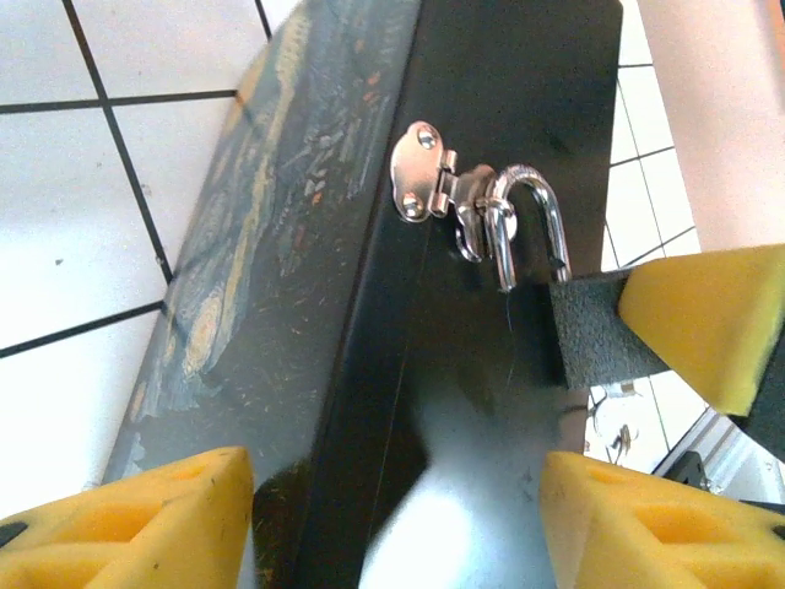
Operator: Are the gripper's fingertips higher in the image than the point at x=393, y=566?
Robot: Yes.
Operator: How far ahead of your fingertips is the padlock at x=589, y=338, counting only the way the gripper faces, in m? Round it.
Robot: Roughly 0.03 meters ahead of the tips.
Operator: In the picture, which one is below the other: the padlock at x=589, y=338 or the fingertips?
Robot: The fingertips appear below the padlock at x=589, y=338 in the picture.
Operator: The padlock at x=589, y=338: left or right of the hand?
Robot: Right, I think.
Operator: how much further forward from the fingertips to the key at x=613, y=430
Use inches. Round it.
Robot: About 11 inches.
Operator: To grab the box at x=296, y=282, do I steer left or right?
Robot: I'm going with left.
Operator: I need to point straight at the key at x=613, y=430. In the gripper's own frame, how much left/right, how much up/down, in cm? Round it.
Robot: The gripper should go 20 centimeters right and 24 centimeters down.
